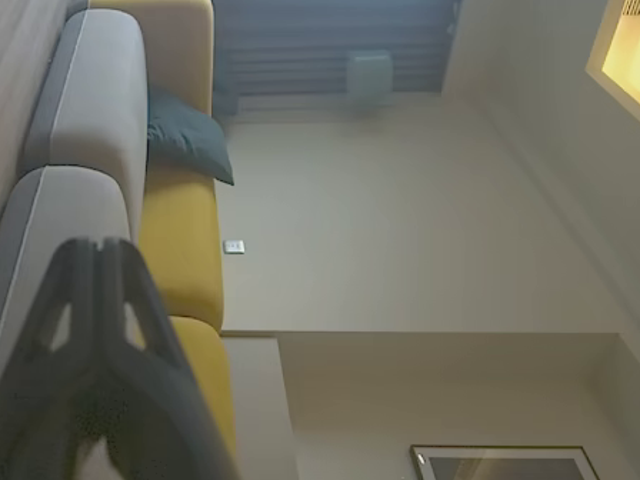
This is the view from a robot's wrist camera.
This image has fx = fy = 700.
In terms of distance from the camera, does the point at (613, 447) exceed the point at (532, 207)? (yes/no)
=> No.
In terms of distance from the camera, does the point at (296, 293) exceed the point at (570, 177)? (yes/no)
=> No.
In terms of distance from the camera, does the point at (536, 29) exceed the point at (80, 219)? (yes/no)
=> Yes.
